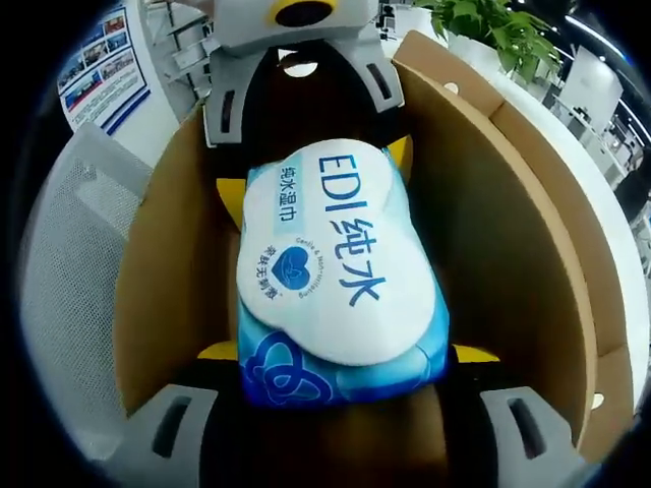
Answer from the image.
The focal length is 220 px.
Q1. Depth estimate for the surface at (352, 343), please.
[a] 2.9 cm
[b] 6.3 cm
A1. [b]

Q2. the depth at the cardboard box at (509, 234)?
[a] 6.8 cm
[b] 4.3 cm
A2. [a]

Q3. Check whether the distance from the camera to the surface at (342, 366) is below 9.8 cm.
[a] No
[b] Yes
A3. [b]

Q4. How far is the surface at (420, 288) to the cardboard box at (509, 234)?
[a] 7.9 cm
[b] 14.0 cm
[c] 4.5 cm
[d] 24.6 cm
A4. [c]

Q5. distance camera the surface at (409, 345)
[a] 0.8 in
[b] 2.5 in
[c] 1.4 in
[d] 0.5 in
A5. [b]

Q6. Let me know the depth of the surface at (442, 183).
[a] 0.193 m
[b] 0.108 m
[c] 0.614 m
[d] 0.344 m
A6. [b]

